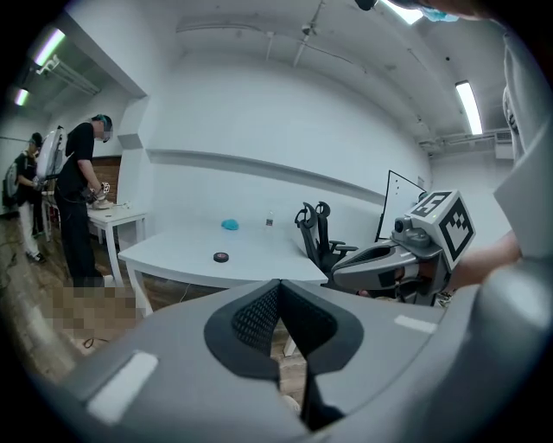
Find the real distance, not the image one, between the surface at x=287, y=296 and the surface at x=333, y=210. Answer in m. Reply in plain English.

A straight line from the surface at x=287, y=296 to the surface at x=333, y=210 would be 1.78 m long.

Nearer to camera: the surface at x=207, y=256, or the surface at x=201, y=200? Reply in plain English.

Between the surface at x=207, y=256 and the surface at x=201, y=200, the one closer to the camera is the surface at x=207, y=256.

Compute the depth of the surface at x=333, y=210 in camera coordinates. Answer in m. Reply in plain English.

The range from the camera to the surface at x=333, y=210 is 1.70 m.

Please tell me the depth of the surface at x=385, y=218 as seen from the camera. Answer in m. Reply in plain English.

The camera is separated from the surface at x=385, y=218 by 1.37 m.

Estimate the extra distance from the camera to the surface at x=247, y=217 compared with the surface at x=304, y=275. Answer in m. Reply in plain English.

The range offset of the surface at x=247, y=217 beyond the surface at x=304, y=275 is 0.91 m.

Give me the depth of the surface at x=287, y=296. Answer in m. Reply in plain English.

Looking through the camera, the surface at x=287, y=296 is about 0.09 m away.

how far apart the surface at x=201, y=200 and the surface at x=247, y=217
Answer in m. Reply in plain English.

The vector from the surface at x=201, y=200 to the surface at x=247, y=217 has a length of 0.57 m.

